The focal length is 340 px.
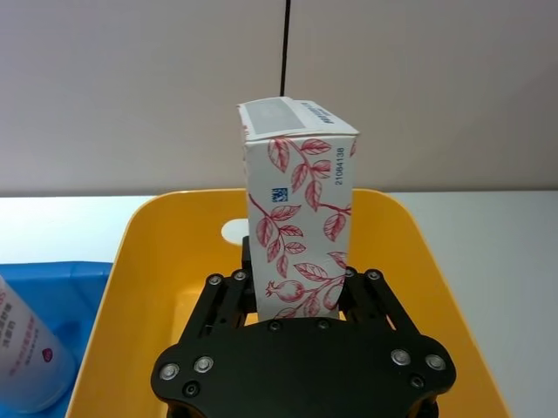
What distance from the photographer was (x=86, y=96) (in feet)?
1.078

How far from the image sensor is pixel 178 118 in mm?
356

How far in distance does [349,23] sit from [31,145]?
346 mm

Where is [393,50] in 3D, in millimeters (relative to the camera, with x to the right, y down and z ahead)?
(107, -149, 323)

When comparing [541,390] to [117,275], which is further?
[541,390]

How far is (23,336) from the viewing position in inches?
8.20

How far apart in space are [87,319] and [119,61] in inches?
8.94

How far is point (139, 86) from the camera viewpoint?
327 mm

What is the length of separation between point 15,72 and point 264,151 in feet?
1.069

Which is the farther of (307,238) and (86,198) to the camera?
(86,198)

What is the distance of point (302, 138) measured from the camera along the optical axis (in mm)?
103

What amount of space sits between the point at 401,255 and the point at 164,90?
10.36 inches

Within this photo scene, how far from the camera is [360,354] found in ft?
0.360

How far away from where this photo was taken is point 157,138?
370mm

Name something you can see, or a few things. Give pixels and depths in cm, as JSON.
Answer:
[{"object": "red-leaf carton", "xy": [296, 244], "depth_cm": 12.2}]

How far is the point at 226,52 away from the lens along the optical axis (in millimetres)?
311

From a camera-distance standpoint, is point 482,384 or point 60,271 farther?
point 60,271

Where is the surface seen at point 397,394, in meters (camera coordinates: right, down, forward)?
(0.034, 0.054, 0.098)
